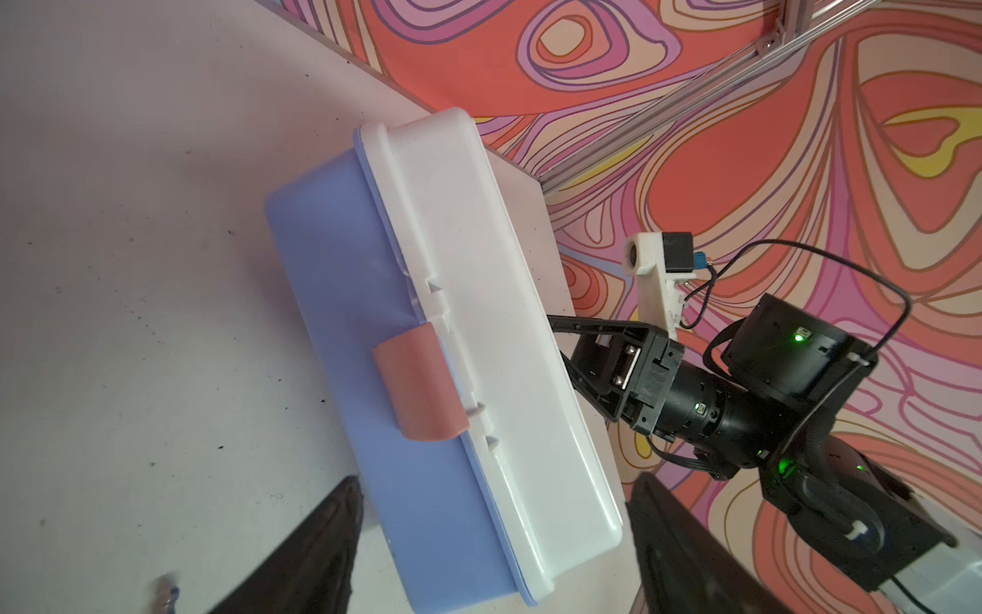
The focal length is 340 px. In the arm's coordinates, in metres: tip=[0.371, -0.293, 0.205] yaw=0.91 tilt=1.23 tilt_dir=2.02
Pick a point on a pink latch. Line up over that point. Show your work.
Pink latch: at (417, 390)
Spot straight below the gripper: (230, 514)
Gap right in the image: about 0.018 m
Gap up in the image: about 0.044 m
Image right, in the arm's axes = (cos(yaw), sin(yaw)) = (cos(0.91), sin(0.91)) = (0.614, 0.790)
Image up, in the arm's axes = (-sin(yaw), cos(yaw)) = (-0.790, 0.614)
Move = gap right * image right + gap up * image up = 0.018 * (0.614, 0.790) + 0.044 * (-0.790, 0.614) = (-0.024, 0.041) m
Goal = tip + move = (0.371, -0.293) + (-0.024, 0.041) = (0.347, -0.252) m
Distance to move = sqrt((-0.024)^2 + 0.041^2) = 0.048 m
Already lined up (within 0.02 m)? 0.048 >= 0.02, so no
